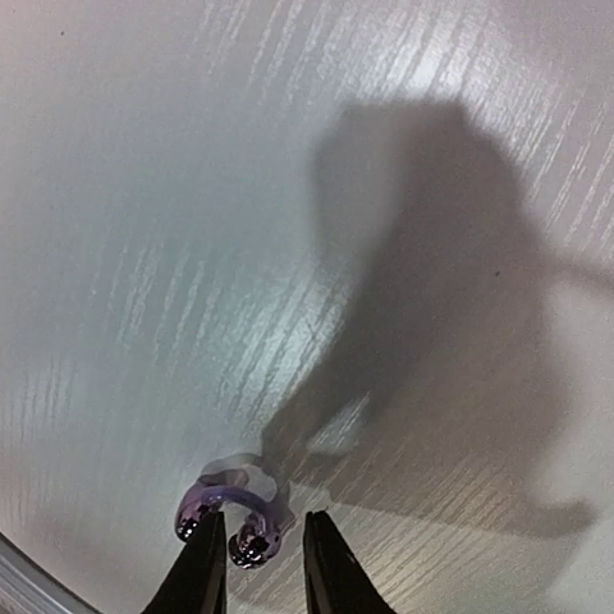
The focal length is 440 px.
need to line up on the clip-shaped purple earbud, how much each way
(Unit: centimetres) left by 0.2 cm / down by 1.4 cm
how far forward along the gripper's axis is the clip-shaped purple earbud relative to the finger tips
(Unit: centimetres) 0.5 cm
